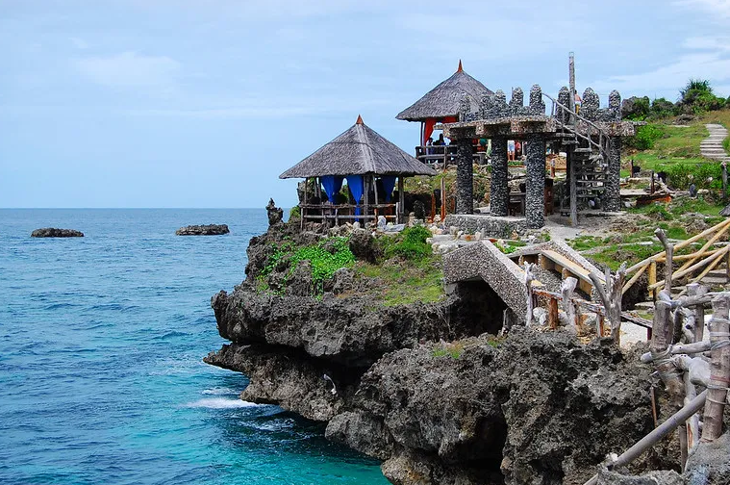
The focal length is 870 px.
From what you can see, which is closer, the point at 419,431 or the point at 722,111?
the point at 419,431

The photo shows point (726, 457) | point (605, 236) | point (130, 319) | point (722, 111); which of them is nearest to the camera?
point (726, 457)

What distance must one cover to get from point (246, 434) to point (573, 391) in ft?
45.3

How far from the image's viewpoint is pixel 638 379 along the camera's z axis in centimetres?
1355

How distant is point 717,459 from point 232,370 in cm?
2551

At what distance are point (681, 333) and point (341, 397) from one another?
44.5 feet

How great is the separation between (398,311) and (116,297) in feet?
132

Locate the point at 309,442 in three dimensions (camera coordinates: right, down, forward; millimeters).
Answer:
(-1569, 5615, 24333)

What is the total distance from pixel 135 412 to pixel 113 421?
983mm

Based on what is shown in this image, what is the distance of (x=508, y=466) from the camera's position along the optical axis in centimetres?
1565

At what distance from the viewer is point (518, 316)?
19355mm

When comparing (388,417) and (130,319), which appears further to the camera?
(130,319)

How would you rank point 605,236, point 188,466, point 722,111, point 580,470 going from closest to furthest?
point 580,470 < point 188,466 < point 605,236 < point 722,111

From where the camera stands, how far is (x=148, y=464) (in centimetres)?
2406

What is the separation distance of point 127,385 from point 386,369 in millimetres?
15183

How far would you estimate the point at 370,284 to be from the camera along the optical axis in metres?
27.2

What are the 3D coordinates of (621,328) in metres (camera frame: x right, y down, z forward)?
(5.32, 1.78, 17.89)

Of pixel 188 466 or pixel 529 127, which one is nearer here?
pixel 188 466

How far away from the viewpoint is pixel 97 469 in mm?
23691

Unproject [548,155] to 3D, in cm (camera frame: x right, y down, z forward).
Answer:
(1106, -524, 5203)

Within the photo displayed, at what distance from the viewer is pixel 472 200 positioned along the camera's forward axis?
3522 cm

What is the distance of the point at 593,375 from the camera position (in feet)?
46.1

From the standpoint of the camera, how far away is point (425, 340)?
23444mm
